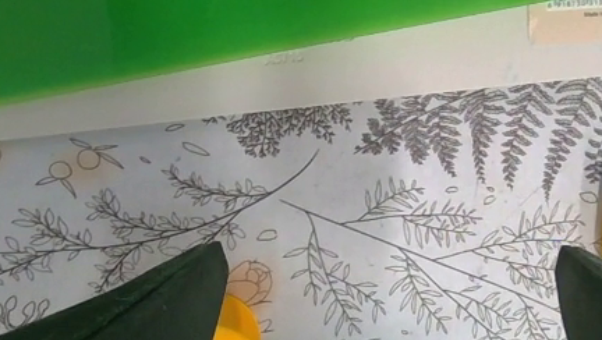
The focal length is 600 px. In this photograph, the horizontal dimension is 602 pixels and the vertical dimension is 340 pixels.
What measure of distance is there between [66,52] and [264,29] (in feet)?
0.190

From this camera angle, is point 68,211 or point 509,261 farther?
point 509,261

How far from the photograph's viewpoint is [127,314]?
4.01 inches

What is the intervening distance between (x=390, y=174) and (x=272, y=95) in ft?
0.177

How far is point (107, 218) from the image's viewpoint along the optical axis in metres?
0.209

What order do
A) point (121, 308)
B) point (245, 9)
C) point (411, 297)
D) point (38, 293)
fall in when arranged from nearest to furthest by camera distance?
point (121, 308)
point (245, 9)
point (38, 293)
point (411, 297)

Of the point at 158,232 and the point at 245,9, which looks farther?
the point at 158,232

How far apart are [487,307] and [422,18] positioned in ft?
0.395

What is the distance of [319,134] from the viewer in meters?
0.214

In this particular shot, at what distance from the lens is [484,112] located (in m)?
0.222

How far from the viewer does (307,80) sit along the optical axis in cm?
19.9

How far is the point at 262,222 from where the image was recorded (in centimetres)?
21.6

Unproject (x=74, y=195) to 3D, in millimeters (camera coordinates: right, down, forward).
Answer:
(-72, 8, 206)

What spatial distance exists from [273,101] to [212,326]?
81 millimetres

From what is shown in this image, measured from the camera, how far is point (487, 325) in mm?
237

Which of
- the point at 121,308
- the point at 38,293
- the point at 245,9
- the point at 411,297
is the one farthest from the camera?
the point at 411,297

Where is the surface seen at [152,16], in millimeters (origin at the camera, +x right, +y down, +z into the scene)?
(-43, -46, 188)

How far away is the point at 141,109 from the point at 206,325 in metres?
0.083

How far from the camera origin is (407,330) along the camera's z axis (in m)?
0.232

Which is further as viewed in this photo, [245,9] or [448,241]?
[448,241]

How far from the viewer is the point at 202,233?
0.702 ft

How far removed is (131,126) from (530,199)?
5.92 inches

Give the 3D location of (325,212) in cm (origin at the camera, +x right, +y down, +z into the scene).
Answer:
(1.0, 1.5, 21.9)
